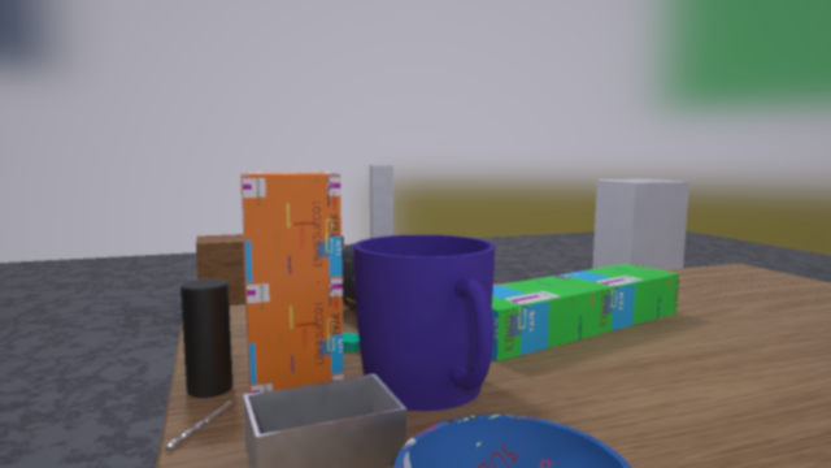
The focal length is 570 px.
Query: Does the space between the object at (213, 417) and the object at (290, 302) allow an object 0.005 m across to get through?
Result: yes
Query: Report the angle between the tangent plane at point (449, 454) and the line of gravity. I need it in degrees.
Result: 41
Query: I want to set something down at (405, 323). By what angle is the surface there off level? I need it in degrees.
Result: 87
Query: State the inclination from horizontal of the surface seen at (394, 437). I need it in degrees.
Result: 90
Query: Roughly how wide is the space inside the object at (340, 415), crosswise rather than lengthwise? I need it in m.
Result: 0.045
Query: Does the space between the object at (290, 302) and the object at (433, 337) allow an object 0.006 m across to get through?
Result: yes
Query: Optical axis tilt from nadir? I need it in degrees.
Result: 82
